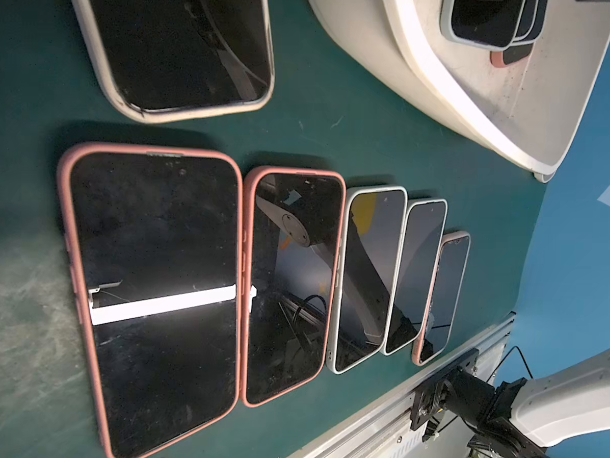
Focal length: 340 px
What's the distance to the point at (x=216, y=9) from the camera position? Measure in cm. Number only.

16.0

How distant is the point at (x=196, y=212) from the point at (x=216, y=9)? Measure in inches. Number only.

3.2

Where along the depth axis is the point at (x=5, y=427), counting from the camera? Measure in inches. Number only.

5.8

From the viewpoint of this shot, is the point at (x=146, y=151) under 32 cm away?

yes

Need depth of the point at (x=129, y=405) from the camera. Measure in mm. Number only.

172

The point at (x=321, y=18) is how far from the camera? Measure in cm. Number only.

19.3

